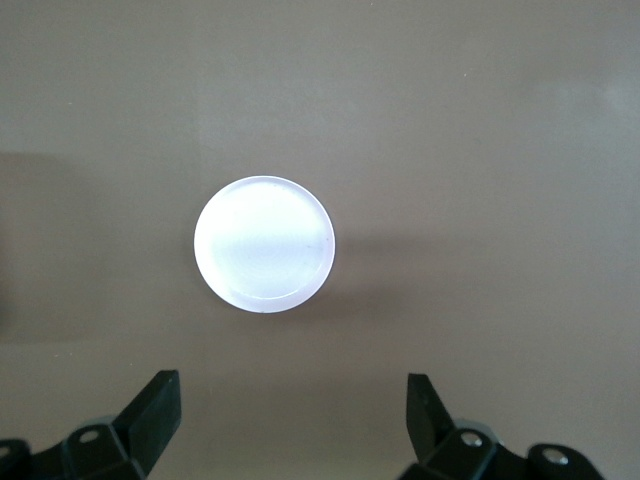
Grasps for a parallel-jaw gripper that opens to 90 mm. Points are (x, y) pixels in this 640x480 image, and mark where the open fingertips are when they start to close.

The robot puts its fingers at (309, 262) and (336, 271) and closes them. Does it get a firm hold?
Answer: Yes

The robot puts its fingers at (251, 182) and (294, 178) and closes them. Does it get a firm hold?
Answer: No

